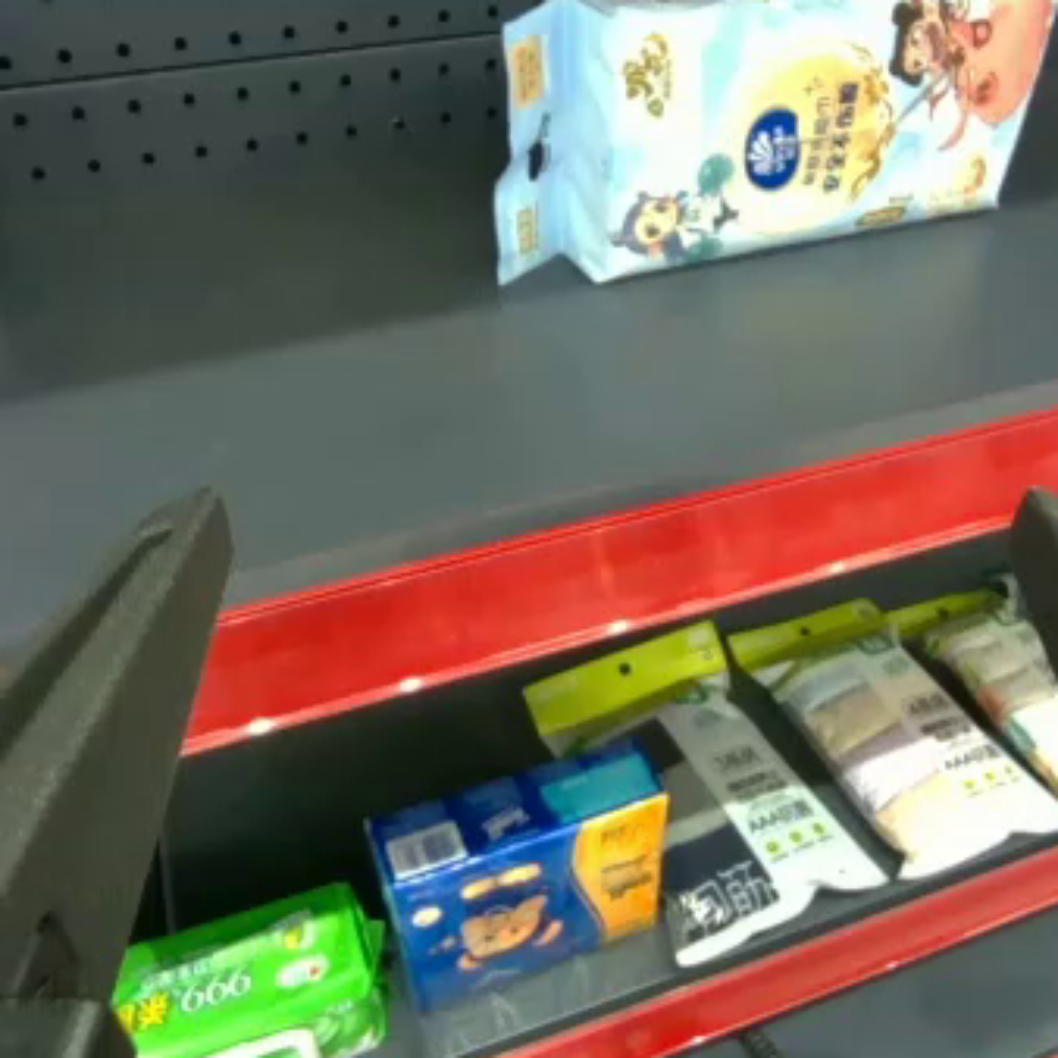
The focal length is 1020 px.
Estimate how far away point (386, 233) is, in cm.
46.8
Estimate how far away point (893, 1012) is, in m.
1.010
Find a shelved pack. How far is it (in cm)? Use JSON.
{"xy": [749, 120], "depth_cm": 39.6}
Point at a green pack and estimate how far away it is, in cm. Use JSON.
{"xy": [248, 1000], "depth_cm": 53.3}
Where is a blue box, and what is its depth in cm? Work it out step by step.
Location: (521, 862)
Opposite edges: (392, 916), (661, 832)
Size in pixels = sqrt((661 - 392)**2 + (916 - 832)**2) = 282 px
Physical size ~ 15.7 cm
Depth = focal length * physical size / size in pixels = 1020 * 15.7 / 282 = 56.8 cm
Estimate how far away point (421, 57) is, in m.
0.507
